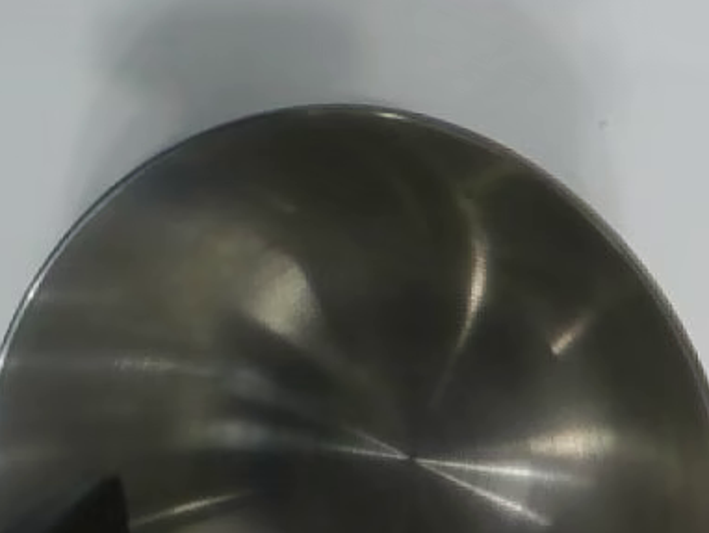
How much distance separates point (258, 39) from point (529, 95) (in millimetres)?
106

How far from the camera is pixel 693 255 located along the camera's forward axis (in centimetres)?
30.5

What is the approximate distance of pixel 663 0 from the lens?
0.321 meters

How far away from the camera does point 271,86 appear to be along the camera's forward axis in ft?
1.186

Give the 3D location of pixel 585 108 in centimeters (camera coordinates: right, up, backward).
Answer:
(7.9, 5.4, -32.4)

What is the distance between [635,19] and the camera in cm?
32.3

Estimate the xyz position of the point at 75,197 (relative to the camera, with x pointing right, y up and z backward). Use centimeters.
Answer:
(-10.7, 2.6, -38.1)

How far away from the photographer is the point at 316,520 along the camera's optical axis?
30.0 cm

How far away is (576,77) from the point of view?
32.6cm

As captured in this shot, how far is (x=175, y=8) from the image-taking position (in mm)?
379

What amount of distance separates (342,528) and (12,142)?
0.682 ft

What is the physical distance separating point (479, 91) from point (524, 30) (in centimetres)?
2.6

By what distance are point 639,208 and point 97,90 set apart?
21.3cm

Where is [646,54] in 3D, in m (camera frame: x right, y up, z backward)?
(0.099, 0.072, -0.320)

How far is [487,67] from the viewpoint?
33.7cm

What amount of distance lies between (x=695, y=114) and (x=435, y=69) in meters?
0.092

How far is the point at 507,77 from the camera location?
0.334 m
